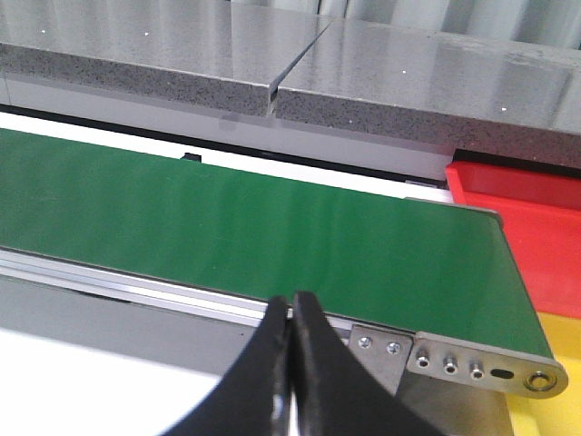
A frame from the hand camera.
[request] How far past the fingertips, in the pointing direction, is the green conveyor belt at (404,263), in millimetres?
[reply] 166 mm or so.
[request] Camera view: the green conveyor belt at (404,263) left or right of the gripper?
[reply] Right, as far as I can tell.
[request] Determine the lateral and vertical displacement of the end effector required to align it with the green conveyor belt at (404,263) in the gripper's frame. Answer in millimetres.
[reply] Shift 73 mm right and 68 mm down.
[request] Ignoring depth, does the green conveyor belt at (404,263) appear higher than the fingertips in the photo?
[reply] Yes.
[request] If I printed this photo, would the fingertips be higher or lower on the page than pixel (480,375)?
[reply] The fingertips are higher in the photo.
